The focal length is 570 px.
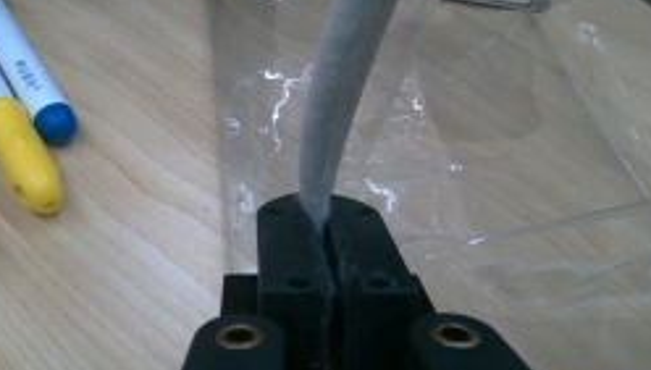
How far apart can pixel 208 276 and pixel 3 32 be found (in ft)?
0.43

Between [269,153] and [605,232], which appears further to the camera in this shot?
[605,232]

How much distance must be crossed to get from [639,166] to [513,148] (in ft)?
0.22

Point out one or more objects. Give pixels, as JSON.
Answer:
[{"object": "grey-white trim strip", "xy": [360, 56]}]

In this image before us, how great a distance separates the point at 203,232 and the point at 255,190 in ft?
0.10

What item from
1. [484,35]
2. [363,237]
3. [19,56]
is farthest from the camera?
[484,35]

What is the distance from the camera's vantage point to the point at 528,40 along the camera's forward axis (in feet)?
1.13

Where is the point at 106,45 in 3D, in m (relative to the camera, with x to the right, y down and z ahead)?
(-0.097, -0.062, 0.246)

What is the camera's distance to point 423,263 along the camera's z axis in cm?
21.5

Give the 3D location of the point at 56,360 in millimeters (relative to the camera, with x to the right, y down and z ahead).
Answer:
(-78, 51, 155)

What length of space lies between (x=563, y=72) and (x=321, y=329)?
29.5 cm

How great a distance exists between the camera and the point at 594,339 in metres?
0.21

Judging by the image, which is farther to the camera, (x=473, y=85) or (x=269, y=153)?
(x=473, y=85)

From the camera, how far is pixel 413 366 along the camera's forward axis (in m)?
0.07

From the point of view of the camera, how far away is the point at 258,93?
25.2 cm

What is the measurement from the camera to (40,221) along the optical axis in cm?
18.2

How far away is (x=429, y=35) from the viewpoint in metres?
0.32

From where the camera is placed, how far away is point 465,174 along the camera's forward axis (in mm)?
253
